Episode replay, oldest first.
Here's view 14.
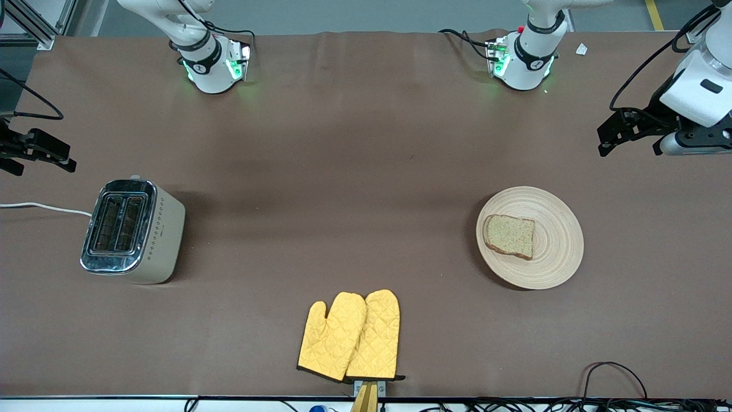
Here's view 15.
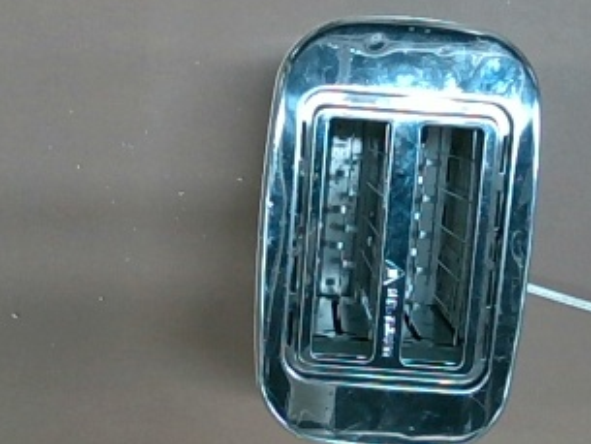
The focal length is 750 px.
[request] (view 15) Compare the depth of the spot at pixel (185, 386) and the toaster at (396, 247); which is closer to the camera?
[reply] Closer: the toaster at (396, 247)
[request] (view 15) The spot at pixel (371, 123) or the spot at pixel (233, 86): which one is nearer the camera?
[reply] It's the spot at pixel (371, 123).
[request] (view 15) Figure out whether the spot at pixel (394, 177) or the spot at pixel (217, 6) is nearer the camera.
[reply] The spot at pixel (394, 177), by the look of it.
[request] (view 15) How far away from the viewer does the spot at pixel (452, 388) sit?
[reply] It's roughly 43.9 centimetres from the lens.
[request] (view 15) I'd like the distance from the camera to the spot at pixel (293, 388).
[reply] Estimated at 44.0 centimetres.
